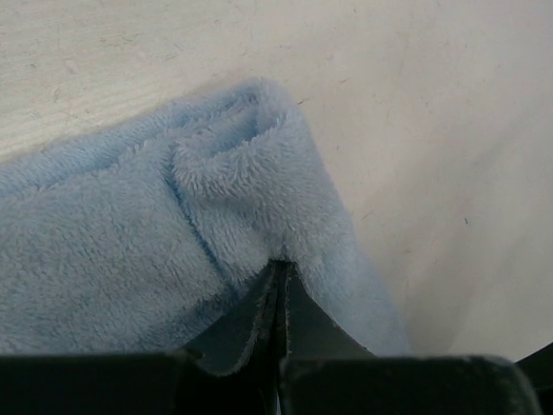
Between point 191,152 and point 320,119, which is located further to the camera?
point 320,119

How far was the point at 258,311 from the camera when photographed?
0.10 metres

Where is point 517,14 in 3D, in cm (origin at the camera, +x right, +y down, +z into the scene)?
(18.9, -15.2, 30.4)

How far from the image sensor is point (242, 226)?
0.13 meters

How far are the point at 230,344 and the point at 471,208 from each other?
21.8 cm

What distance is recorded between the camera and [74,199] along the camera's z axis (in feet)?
0.38

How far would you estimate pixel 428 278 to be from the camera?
0.22 metres

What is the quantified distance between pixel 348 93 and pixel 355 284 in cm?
9.4

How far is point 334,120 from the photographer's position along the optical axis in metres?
0.19

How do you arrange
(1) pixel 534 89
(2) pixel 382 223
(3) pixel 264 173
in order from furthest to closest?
(1) pixel 534 89 → (2) pixel 382 223 → (3) pixel 264 173

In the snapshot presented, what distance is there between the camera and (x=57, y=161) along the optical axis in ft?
0.39

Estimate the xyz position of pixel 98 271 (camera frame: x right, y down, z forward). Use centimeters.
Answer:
(-4.9, 1.7, 11.6)

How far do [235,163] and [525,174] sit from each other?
0.26 m

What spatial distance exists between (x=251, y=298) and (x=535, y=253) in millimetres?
282

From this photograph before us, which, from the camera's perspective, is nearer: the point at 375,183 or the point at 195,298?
the point at 195,298

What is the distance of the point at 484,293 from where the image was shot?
255 mm

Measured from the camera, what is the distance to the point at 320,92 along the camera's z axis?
0.18 metres

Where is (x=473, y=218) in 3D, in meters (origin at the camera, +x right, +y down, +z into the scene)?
(0.125, 0.007, 0.252)

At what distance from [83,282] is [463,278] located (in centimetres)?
21.1

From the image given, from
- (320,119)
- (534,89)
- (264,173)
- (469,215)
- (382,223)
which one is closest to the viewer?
(264,173)

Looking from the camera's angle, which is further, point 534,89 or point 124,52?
point 534,89

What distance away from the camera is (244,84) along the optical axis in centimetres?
15.0

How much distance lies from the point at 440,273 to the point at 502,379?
0.21 meters
